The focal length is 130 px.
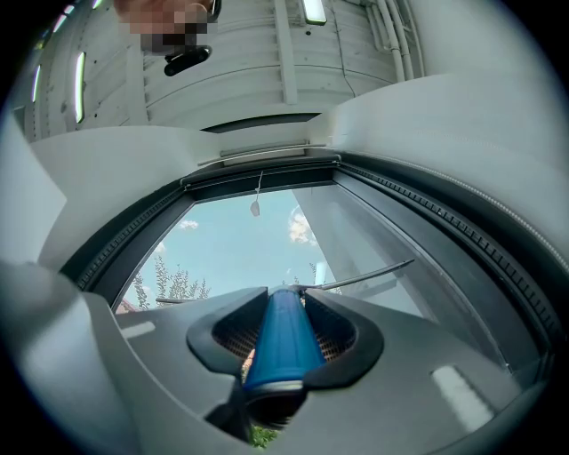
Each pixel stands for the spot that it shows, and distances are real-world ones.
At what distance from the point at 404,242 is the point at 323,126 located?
799 mm

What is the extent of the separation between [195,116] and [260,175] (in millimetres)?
1401

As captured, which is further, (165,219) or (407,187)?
(165,219)

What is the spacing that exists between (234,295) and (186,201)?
0.577 meters

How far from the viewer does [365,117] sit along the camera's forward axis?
365 millimetres

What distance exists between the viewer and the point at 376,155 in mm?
370

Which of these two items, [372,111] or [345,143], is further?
[345,143]

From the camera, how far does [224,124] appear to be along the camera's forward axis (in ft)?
3.403

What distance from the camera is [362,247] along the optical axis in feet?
1.047

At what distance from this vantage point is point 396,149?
291mm

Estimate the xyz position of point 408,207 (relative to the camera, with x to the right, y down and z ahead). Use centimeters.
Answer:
(25.4, -3.2, 22.6)

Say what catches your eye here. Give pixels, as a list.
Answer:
- blade (361, 279)
- blue handle (283, 342)

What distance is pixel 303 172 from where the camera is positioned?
524mm

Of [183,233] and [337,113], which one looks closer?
[183,233]

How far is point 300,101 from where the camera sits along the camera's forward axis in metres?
0.987

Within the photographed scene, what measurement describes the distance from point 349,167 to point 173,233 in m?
0.678

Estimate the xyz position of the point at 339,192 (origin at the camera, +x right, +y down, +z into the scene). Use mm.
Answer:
(213, -126, 529)

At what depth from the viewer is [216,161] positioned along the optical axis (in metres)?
0.672
